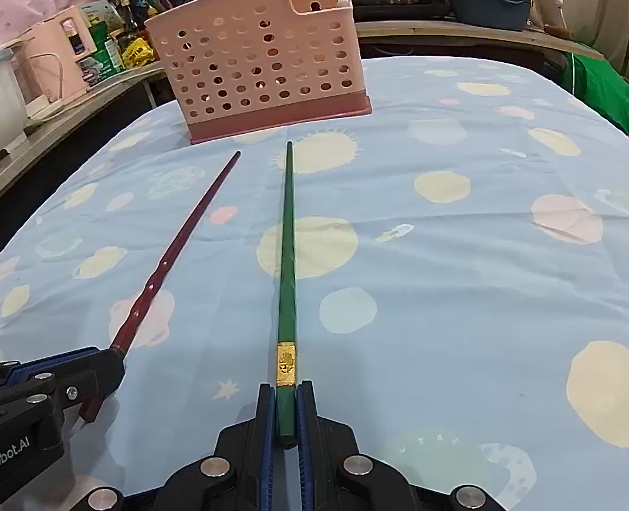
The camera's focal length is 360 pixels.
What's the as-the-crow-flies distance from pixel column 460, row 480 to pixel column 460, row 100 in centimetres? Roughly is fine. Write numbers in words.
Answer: Thirty-four centimetres
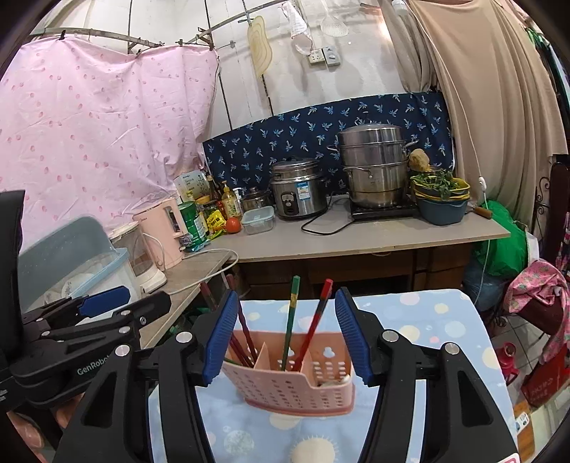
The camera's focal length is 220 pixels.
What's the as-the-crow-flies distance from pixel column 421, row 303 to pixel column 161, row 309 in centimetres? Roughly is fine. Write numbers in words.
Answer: Fifty centimetres
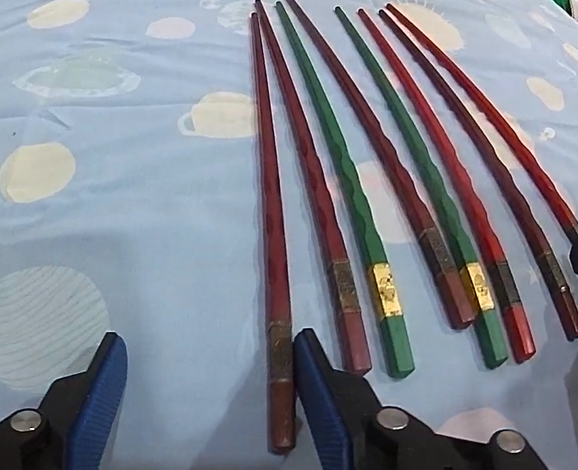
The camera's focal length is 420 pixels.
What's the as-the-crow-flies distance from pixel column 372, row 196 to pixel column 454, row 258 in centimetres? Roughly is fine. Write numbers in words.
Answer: Four centimetres
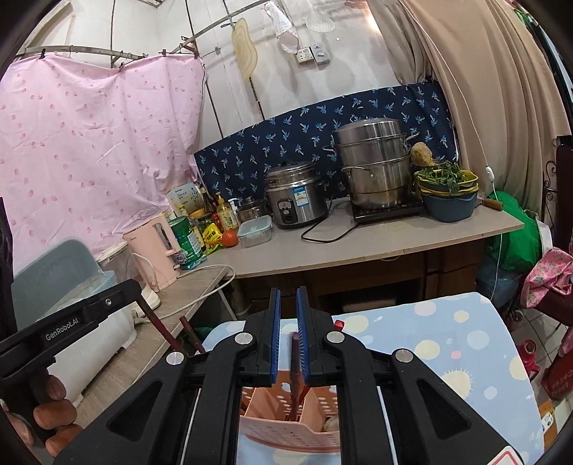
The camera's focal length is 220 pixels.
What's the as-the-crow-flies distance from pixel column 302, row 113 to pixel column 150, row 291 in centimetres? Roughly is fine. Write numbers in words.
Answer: One hundred three centimetres
